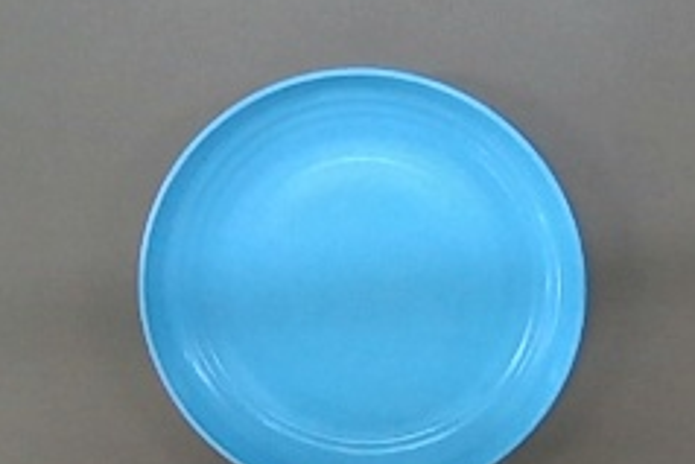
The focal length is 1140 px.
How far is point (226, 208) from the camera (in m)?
0.50
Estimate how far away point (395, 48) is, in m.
0.49
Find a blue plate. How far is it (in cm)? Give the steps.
Position in the image: (357, 249)
Edges: (141, 287), (582, 287)
Span in the image = 582 - 141 = 441 px
Physical span: about 19.4 cm
Depth = focal length * physical span / span in the image = 1140 * 19.4 / 441 = 50.1 cm
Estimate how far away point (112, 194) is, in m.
0.51
